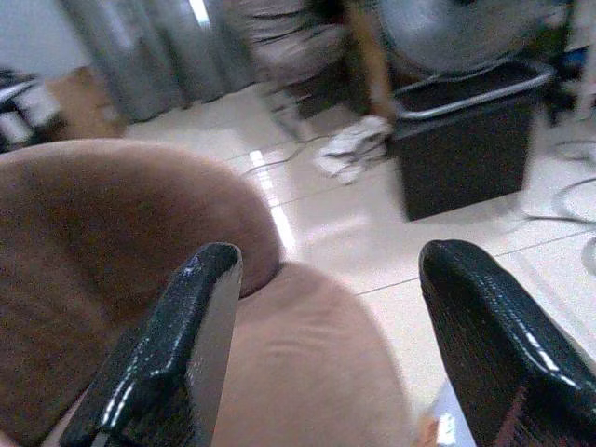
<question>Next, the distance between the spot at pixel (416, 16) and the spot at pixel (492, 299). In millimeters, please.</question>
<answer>Approximately 1024mm.</answer>
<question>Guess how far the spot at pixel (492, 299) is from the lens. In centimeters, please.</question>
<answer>Approximately 6.8cm.</answer>
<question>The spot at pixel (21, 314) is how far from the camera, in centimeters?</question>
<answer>Approximately 55.0cm.</answer>
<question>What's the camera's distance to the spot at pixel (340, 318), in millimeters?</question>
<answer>Approximately 566mm.</answer>
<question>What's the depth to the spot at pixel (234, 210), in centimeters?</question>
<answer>Approximately 59.4cm.</answer>
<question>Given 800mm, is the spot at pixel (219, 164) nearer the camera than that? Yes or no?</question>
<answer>Yes.</answer>
